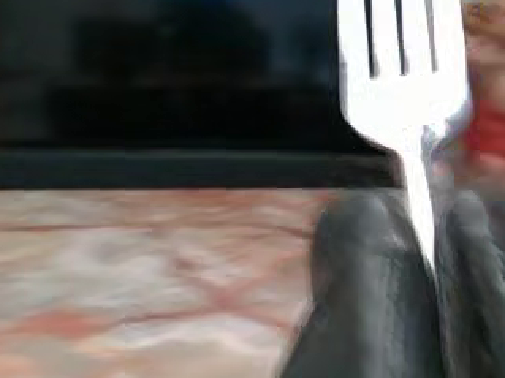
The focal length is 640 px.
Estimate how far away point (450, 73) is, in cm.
11.9
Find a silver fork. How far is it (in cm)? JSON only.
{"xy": [410, 111], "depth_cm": 11.6}
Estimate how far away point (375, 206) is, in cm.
8.8
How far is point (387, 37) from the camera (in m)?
0.126
